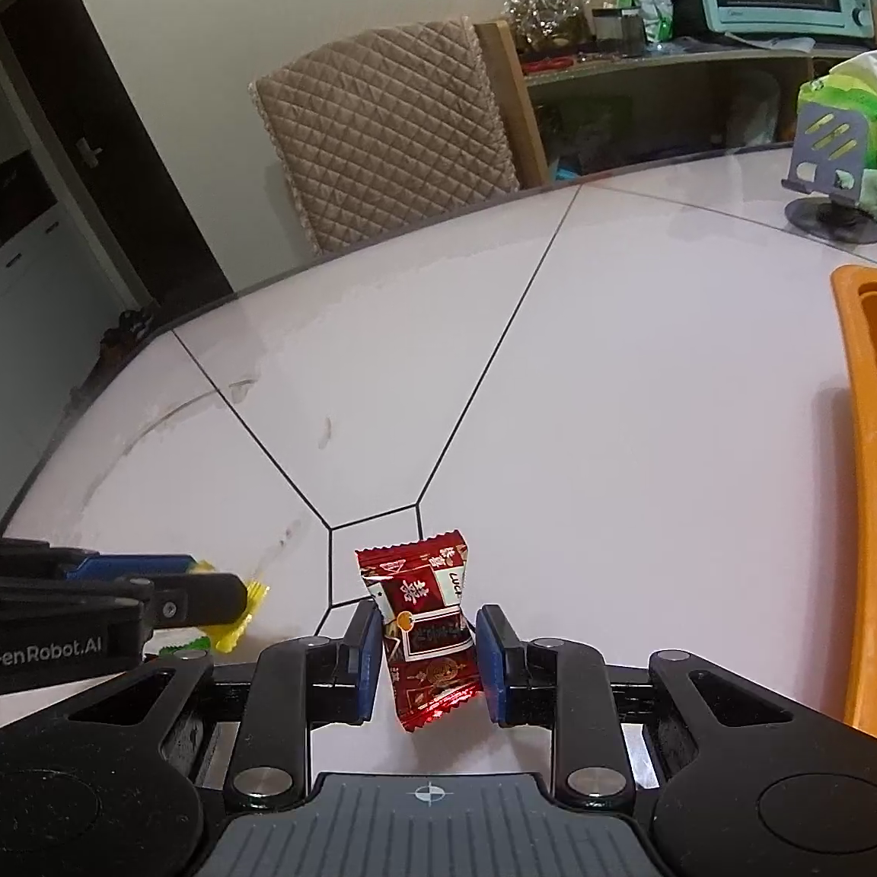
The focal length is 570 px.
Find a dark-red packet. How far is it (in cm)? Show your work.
Position in the image: (415, 581)
Edges: (410, 543), (448, 711)
Span in the image = sqrt((448 - 410)^2 + (711 - 543)^2) = 172 px
Actual span ≈ 4.4 cm
Depth = focal length * actual span / span in the image = 570 * 4.4 / 172 = 14.6 cm
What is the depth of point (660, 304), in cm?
31.9
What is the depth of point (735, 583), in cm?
19.3
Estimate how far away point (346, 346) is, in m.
0.395
